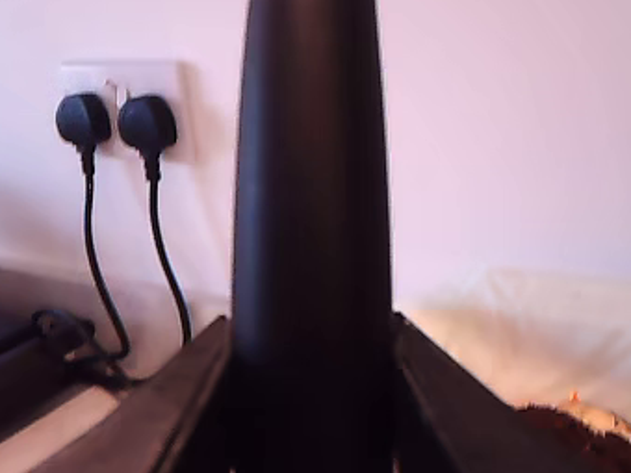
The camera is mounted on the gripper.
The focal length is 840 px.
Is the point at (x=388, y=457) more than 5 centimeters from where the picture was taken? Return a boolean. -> True
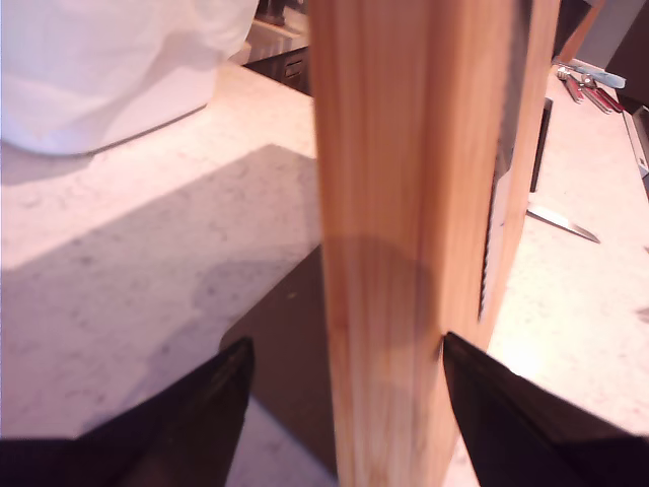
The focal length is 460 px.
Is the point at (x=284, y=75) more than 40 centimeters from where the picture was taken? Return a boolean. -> True
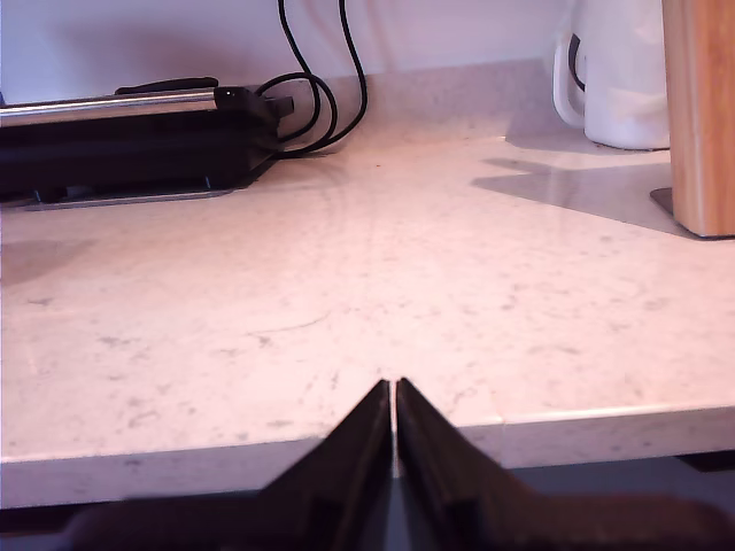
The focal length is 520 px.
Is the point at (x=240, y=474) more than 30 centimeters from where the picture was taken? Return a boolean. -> False
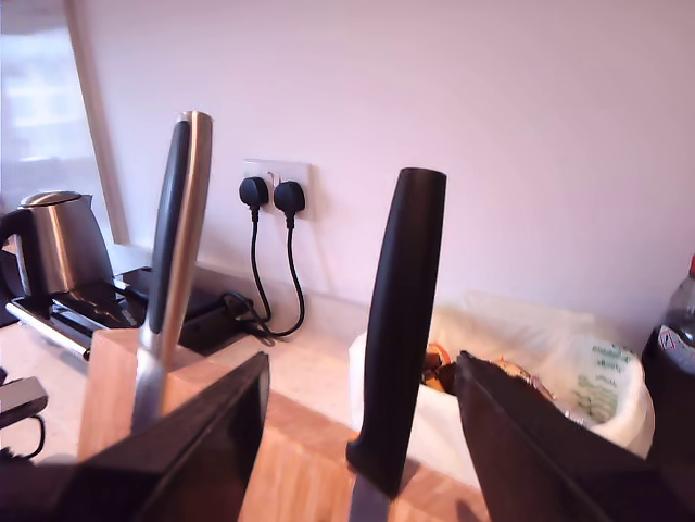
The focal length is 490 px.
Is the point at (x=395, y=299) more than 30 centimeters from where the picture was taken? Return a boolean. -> False
